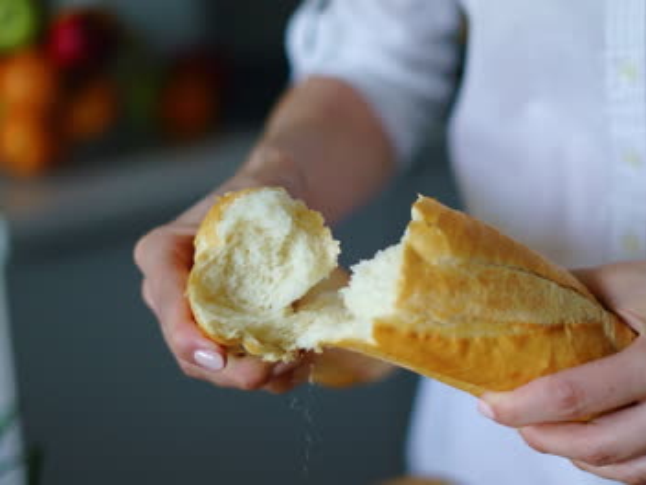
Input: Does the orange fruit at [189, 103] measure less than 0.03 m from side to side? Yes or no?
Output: No.
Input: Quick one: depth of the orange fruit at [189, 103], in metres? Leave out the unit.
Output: 1.28
